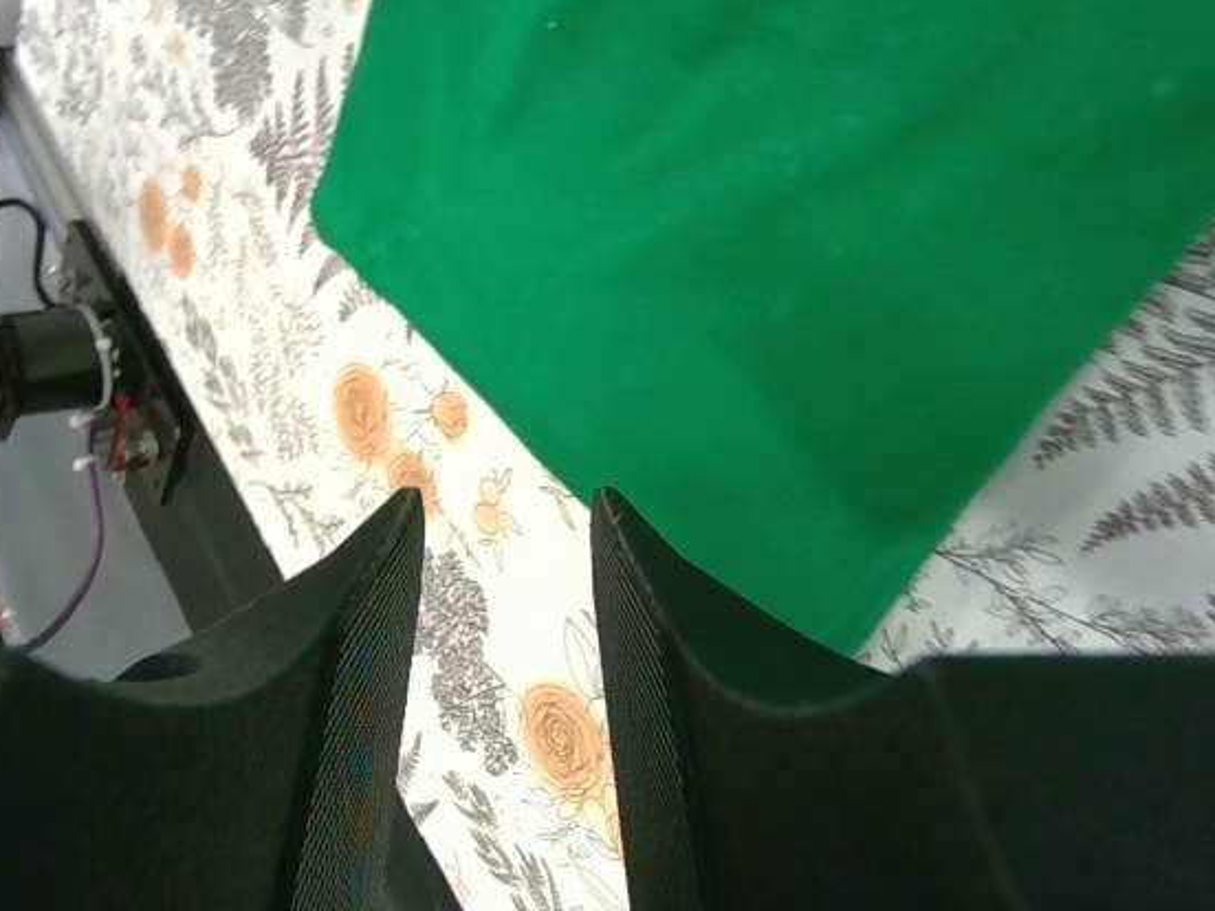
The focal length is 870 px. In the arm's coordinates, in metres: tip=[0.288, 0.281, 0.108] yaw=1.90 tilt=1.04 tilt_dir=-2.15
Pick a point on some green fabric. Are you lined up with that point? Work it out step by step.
Green fabric: pixel (764, 168)
Where the gripper would land if it went straight down: (753, 445)
Error right in the picture ≈ 0.000 m
Error up in the picture ≈ 0.064 m
Picture right, in the arm's axes = (cos(yaw), sin(yaw)) = (cos(1.90), sin(1.90)) = (-0.323, 0.946)
Picture up, in the arm's axes = (-sin(yaw), cos(yaw)) = (-0.946, -0.323)
Move = error right × picture right + error up × picture up = 0.000 × (-0.323, 0.946) + 0.064 × (-0.946, -0.323) = (-0.061, -0.021) m
New position = tip + move = (0.288, 0.281) + (-0.061, -0.021) = (0.227, 0.260) m
Distance to move = √((-0.061)² + (-0.021)²) = 0.065 m
Lined up (within 0.02 m)? 0.065 ≥ 0.02, so no
